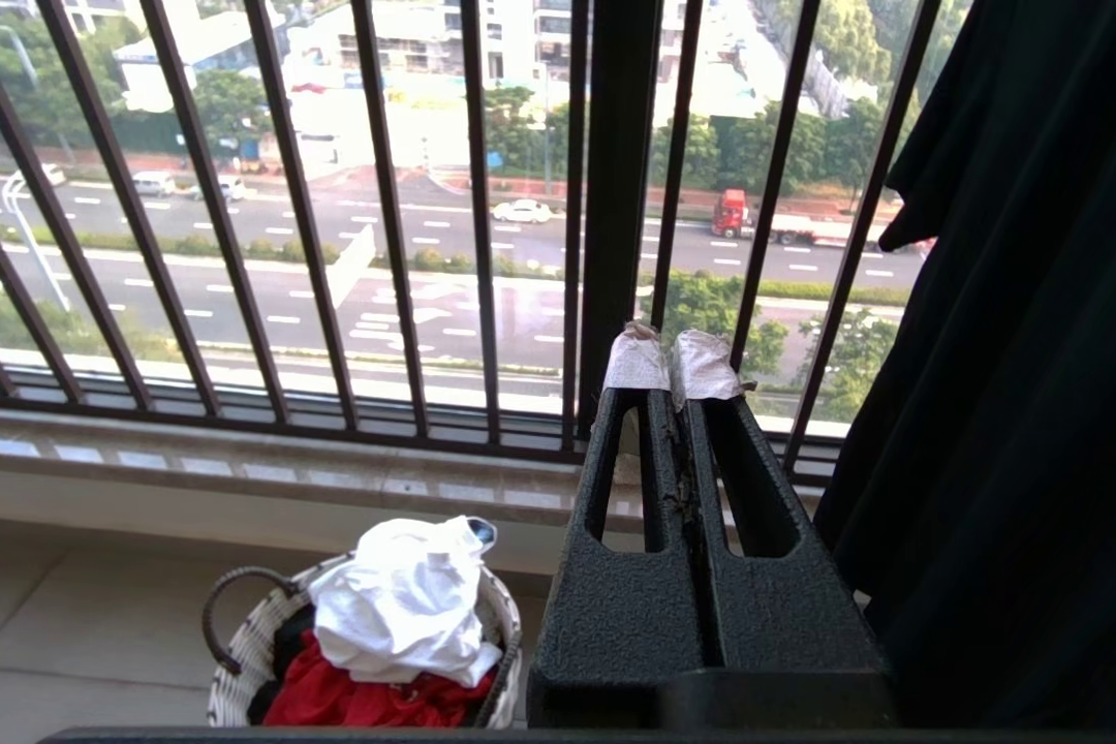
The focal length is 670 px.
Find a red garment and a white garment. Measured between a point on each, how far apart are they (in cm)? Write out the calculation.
Red garment: at (324, 699), depth ≈ 79.2 cm
White garment: at (398, 628), depth ≈ 77.8 cm
Gap across the image ≈ 13.1 cm
Depth gap = 79.2 - 77.8 = 1.4 cm
Straight-line distance = sqrt(gap across the image^2 + depth gap^2) = sqrt(13.1^2 + 1.4^2) = 13.2 cm
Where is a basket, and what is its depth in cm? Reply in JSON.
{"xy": [242, 673], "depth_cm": 83.8}
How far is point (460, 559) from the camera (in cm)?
85.7
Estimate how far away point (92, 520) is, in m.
1.393
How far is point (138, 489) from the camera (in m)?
1.376
